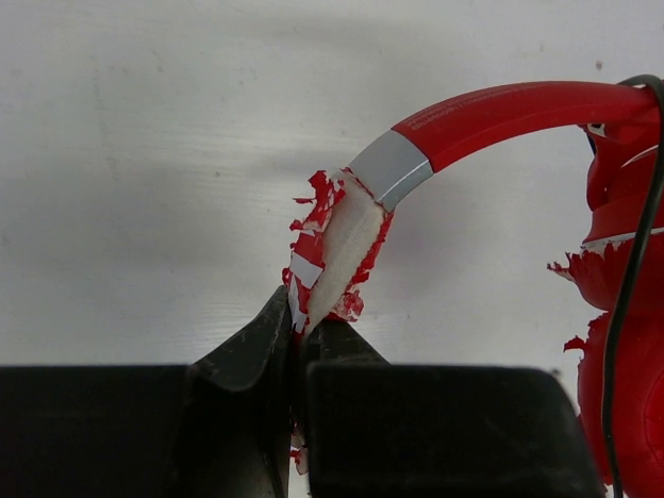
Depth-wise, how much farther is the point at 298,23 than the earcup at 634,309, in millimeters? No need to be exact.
113

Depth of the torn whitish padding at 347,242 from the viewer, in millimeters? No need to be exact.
94

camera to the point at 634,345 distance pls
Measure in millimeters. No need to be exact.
141

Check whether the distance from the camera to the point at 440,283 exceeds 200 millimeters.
yes

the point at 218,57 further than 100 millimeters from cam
yes

